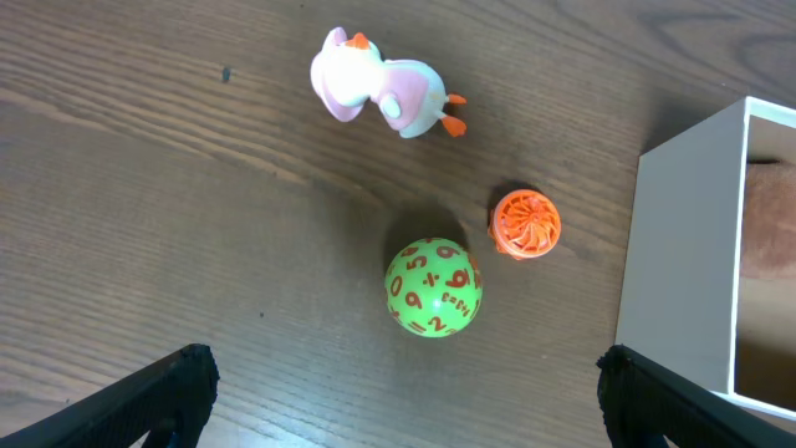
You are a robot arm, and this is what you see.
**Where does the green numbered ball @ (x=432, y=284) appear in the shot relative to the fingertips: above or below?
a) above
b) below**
a

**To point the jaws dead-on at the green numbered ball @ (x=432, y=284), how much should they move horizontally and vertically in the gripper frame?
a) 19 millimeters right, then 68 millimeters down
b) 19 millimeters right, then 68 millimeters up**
a

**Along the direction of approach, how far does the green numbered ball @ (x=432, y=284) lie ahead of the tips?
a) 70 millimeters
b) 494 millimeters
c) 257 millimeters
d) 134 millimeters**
d

